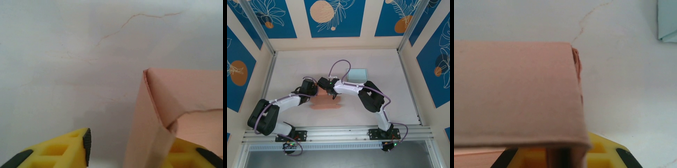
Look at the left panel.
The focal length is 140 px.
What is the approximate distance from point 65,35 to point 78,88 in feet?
0.208

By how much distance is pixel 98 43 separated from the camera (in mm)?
156

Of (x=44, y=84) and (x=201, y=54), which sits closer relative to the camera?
(x=44, y=84)

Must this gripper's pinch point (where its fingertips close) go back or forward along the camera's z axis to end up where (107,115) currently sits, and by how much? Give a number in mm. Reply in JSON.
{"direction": "forward", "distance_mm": 43}

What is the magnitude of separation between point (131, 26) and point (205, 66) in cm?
10.5

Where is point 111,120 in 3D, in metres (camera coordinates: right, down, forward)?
(0.000, 0.036, 0.135)

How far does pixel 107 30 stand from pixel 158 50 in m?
0.066

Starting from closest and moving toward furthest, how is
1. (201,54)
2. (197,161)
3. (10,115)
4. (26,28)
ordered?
(197,161) < (10,115) < (26,28) < (201,54)

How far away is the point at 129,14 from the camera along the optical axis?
173mm

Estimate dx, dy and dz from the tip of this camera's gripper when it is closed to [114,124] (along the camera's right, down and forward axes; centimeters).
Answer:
(0.1, 0.5, 4.1)

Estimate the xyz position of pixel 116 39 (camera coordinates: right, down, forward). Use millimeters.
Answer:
(5, -51, 160)

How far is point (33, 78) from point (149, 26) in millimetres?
148

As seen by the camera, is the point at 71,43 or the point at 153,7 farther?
the point at 153,7

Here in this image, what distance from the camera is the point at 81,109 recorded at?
134 millimetres

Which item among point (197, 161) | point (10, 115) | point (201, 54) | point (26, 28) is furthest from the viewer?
point (201, 54)

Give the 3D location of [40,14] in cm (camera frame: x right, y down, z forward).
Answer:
(-8.1, -7.8, 15.4)

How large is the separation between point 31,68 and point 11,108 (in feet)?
0.138

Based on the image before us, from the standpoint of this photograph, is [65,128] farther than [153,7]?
No

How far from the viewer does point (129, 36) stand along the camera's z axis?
16.4 centimetres

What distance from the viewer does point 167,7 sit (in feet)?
0.611

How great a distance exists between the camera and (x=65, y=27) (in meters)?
0.154

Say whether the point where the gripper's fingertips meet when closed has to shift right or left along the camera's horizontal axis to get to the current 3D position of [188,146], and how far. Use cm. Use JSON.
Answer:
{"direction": "right", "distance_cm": 3.5}

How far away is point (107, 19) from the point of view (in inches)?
6.54

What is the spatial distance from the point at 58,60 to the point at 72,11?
0.212 feet

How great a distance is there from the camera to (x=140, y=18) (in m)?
0.174

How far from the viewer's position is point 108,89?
143 mm

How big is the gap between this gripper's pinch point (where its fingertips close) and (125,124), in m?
0.045
